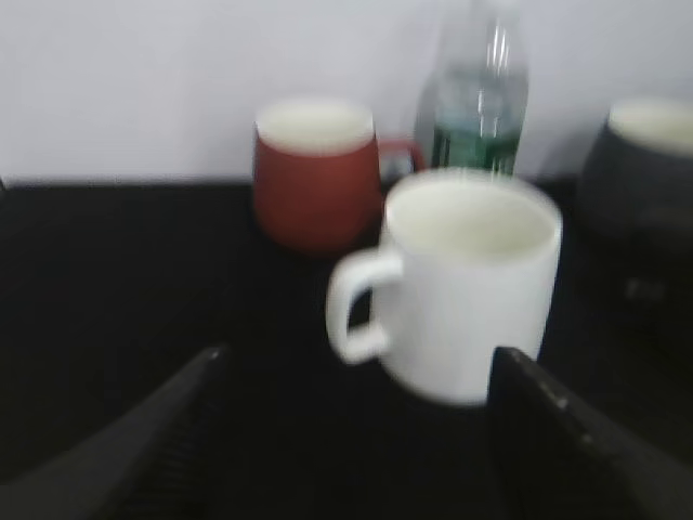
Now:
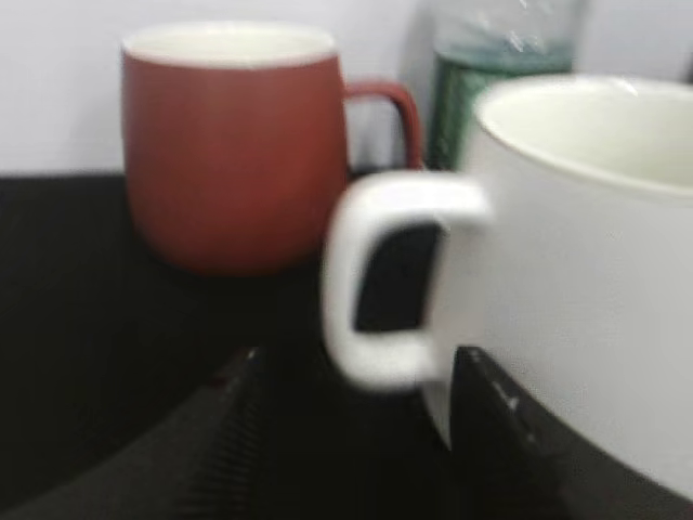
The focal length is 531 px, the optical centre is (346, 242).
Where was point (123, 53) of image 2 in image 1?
[256, 131]
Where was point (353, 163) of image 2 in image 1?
[383, 177]
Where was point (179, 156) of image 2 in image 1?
[283, 193]
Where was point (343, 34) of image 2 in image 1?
[379, 95]
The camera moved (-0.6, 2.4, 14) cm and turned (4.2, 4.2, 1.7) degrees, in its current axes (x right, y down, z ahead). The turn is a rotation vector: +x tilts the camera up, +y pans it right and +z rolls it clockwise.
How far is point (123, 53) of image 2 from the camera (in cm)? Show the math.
In image 1: (256, 131)
Lens distortion: small
With the camera's turn undone = (256, 131) rotated by (-4.2, -4.2, -1.7) degrees = (214, 173)
Disparity in y = 173 - 53 = 120 px
Pixels from centre = 173 - 242 = -69 px
Depth = (focal length * move down - pixels from centre * move ahead) / disparity = (531 * 2.4 - (-69) * 14) / 120 = (1274.4 - (-966)) / 120 = 2240.4 / 120 = 18.7 cm
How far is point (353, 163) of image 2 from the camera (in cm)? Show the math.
In image 1: (383, 177)
Lens distortion: small
With the camera's turn undone = (383, 177) rotated by (-4.2, -4.2, -1.7) degrees = (343, 216)
Disparity in y = 216 - 163 = 53 px
Pixels from centre = 216 - 242 = -26 px
Depth = (focal length * move down - pixels from centre * move ahead) / disparity = (531 * 2.4 - (-26) * 14) / 53 = (1274.4 - (-364)) / 53 = 1638.4 / 53 = 30.9 cm
